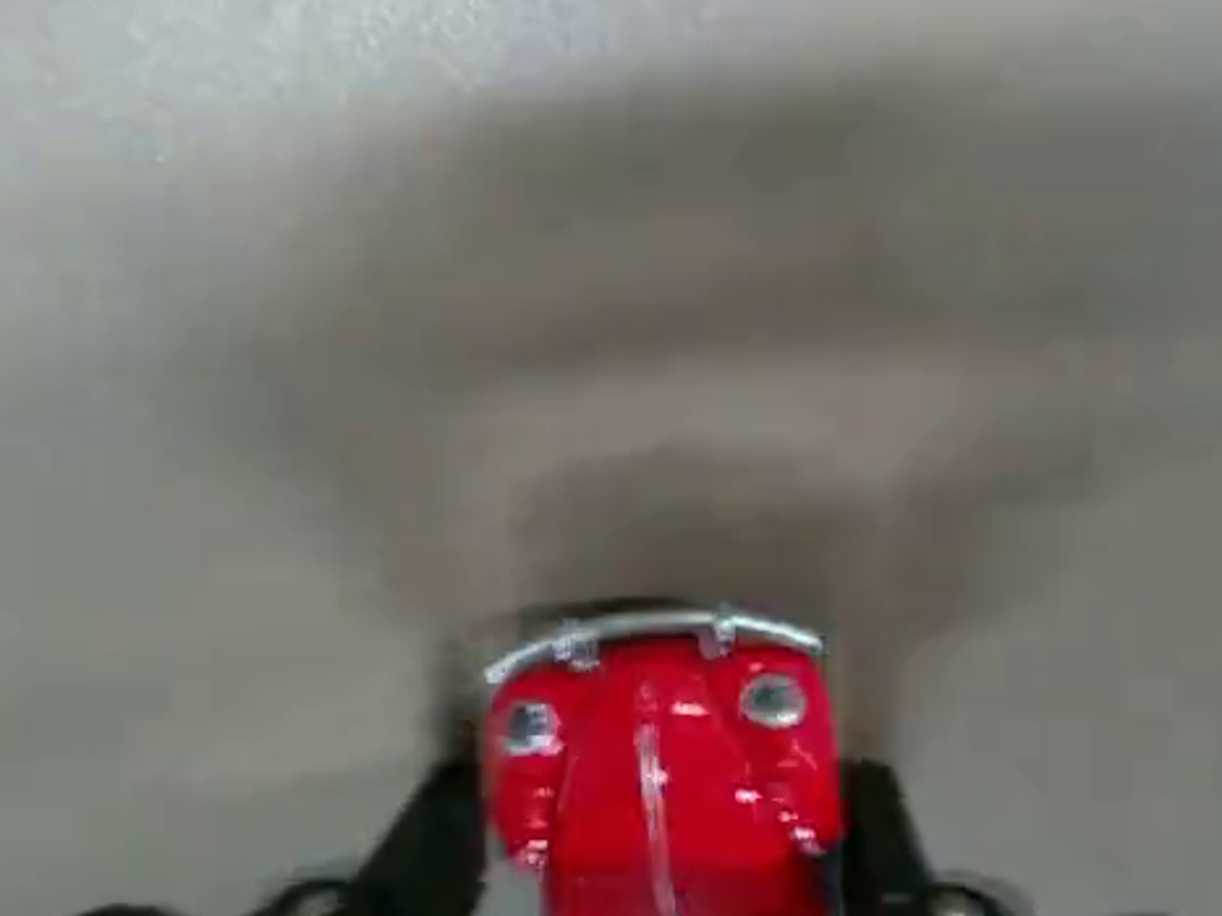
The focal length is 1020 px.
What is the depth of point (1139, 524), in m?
0.135
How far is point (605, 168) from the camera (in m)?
0.120
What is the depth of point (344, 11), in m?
0.114
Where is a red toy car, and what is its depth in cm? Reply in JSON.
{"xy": [658, 744], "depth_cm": 11.9}
